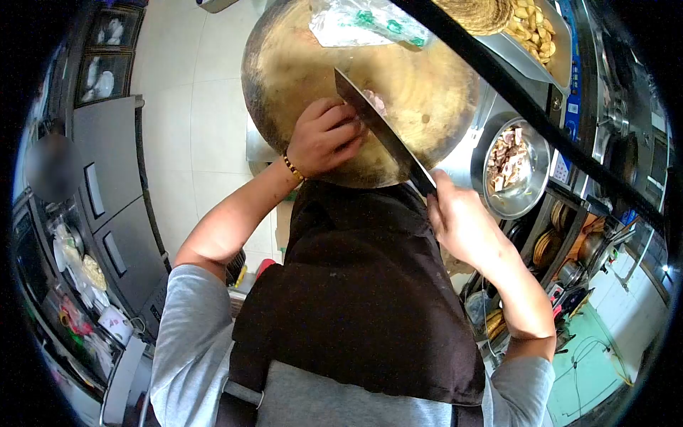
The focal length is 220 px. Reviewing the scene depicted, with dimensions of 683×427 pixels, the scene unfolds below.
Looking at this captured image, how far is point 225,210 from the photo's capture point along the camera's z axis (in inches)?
10.91

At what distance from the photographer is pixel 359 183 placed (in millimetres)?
384

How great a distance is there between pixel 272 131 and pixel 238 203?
0.13 m

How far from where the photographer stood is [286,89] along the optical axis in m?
0.29

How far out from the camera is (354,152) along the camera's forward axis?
30.5 cm

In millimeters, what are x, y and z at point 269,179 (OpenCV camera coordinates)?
(-114, -54, 302)

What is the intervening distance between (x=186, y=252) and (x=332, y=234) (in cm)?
21.3

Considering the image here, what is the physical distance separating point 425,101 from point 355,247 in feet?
0.88

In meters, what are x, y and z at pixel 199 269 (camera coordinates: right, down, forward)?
(-0.192, 0.069, 0.228)

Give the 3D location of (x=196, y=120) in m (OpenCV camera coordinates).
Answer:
(-0.957, -0.606, 1.032)

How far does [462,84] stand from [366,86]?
0.574 feet

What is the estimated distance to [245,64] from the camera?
0.26 m

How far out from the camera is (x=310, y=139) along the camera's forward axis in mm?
272

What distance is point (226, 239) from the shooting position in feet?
0.90

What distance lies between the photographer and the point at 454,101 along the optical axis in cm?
31.3

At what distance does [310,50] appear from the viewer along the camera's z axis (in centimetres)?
26.7

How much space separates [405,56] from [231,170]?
1.40 m

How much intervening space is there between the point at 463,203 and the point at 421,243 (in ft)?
0.31
